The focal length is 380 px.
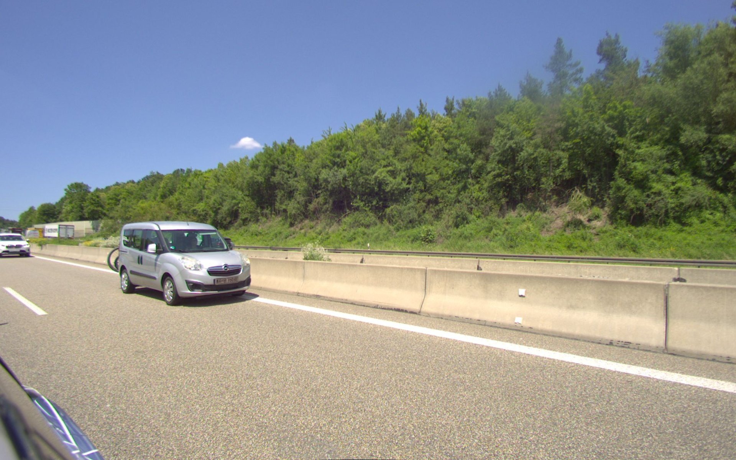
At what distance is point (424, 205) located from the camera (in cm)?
3905

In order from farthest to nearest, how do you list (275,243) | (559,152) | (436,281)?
(275,243)
(559,152)
(436,281)

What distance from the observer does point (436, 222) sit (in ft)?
127

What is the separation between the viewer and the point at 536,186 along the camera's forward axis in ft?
117

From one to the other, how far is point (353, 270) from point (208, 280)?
10.7 feet

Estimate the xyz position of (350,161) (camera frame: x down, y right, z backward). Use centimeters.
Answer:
(-852, -151, -5014)

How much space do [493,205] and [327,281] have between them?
30.0 meters

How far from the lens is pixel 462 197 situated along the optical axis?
38.3 meters

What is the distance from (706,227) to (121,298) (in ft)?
106

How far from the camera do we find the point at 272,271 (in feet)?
33.3

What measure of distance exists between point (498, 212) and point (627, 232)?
1117cm

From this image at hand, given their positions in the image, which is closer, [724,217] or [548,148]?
[724,217]

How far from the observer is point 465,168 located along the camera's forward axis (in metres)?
37.9

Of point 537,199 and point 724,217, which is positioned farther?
point 537,199

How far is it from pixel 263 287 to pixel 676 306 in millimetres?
8503

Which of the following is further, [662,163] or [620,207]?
[620,207]

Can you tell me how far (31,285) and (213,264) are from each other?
7.51m

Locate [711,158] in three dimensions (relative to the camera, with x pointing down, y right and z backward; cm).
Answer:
(-459, 2353, -2576)

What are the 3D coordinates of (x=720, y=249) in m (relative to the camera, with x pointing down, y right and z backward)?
(1.12, 19.84, -21.15)

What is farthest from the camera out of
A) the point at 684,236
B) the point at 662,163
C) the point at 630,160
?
the point at 630,160

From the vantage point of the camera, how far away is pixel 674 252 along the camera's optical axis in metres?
22.5

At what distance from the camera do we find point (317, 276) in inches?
354

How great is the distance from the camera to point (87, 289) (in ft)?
35.1
